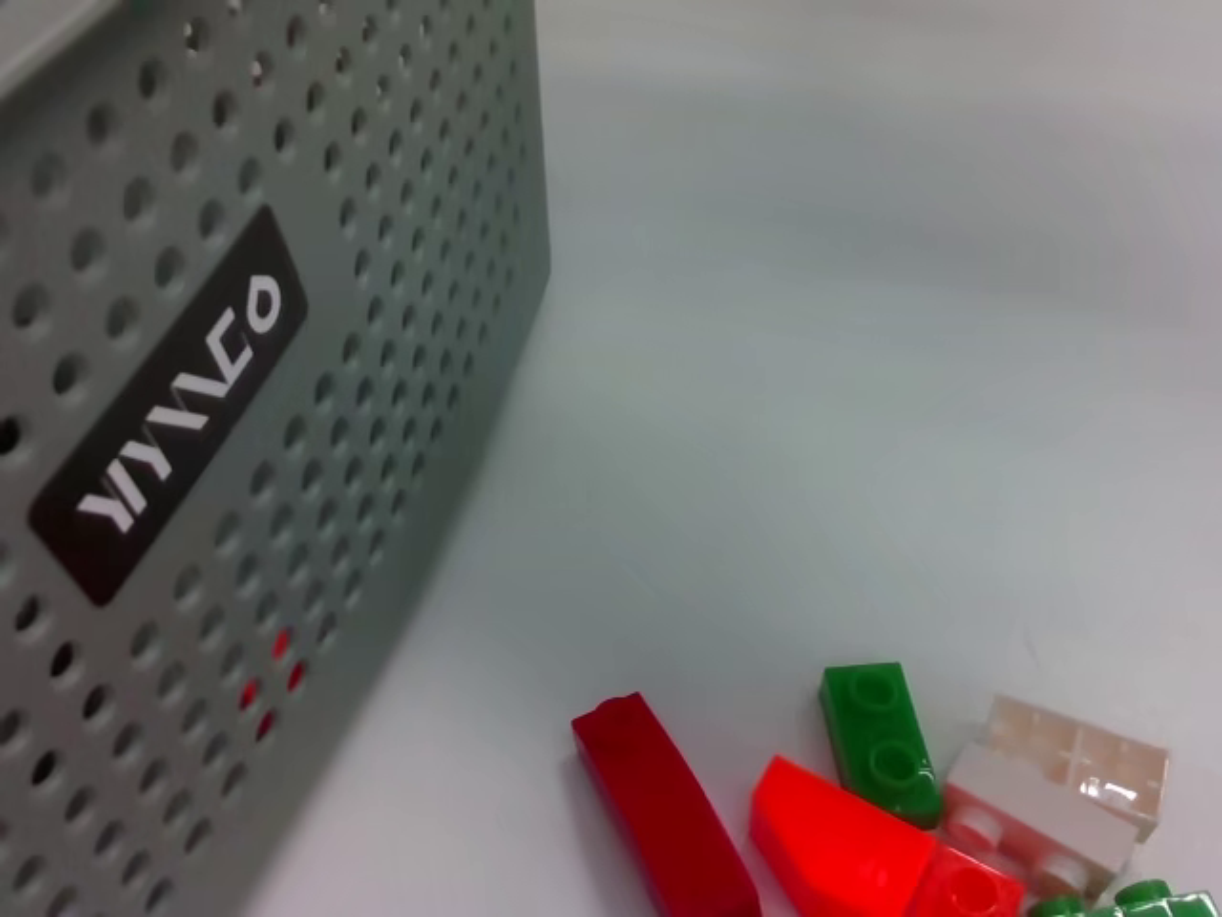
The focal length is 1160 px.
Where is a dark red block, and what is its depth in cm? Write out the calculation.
Location: (684, 851)
Edge pixels: (627, 835), (705, 797)
Span in the image = √((705 − 627)² + (835 − 797)²) = 87 px
True span ≈ 1.6 cm
Depth = focal length × true span ÷ span in the image = 1160 × 1.6 ÷ 87 = 21.3 cm
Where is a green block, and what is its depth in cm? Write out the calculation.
Location: (884, 765)
Edge pixels: (854, 666), (899, 816)
Span in the image = √((899 − 854)² + (816 − 666)²) = 157 px
True span ≈ 3.0 cm
Depth = focal length × true span ÷ span in the image = 1160 × 3.0 ÷ 157 = 22.2 cm
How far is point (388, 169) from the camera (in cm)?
19.9
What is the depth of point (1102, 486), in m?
0.267
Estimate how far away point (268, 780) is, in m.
0.201
